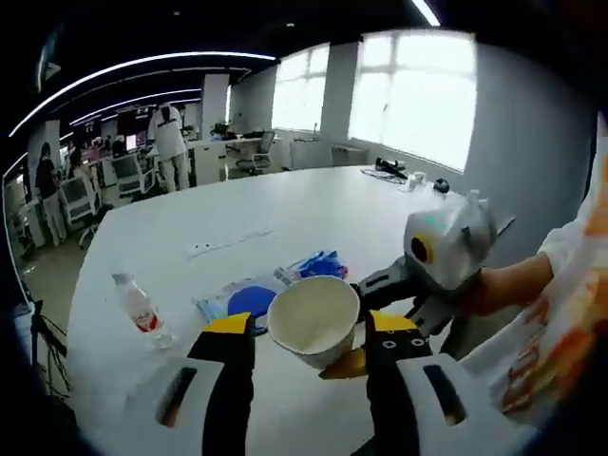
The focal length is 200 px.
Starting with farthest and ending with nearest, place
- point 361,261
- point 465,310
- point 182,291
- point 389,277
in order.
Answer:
1. point 361,261
2. point 182,291
3. point 389,277
4. point 465,310

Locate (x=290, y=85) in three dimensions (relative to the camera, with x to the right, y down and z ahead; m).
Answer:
(-0.430, -3.038, 3.578)

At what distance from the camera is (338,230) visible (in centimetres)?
67.4

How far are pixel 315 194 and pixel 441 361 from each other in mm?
932

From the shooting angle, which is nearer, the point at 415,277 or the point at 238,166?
the point at 415,277

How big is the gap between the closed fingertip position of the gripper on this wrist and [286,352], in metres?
0.241

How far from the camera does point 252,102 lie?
4.866 meters

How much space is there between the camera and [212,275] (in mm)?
432

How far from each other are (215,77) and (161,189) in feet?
13.276

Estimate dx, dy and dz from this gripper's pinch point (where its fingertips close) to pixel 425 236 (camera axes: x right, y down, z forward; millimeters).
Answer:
(90, -43, 10)

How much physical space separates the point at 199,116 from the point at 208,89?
2.754 feet

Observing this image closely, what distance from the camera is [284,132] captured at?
13.087ft

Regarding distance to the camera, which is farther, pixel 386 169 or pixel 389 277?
pixel 386 169

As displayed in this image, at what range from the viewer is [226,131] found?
315.9 cm

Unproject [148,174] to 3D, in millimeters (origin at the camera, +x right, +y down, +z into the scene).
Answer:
(-2204, -701, 2010)

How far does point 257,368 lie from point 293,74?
15.475 feet

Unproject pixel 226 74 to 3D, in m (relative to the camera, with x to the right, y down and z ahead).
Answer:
(-2.421, -4.382, 4.203)

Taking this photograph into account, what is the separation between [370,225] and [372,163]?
2181mm

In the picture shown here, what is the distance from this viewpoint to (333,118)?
2943 mm

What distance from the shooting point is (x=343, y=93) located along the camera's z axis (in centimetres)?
263.2

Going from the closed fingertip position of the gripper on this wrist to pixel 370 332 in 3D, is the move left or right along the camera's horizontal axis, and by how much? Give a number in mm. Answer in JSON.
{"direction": "right", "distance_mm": 33}

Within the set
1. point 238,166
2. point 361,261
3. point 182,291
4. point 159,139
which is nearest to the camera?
point 182,291

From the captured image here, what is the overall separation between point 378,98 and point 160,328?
3.044 meters

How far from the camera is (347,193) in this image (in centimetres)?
101.3

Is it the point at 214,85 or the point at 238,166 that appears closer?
the point at 238,166

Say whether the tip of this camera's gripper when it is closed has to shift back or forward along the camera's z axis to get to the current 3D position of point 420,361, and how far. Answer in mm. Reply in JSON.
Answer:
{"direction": "back", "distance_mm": 67}

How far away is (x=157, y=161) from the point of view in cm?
209.4
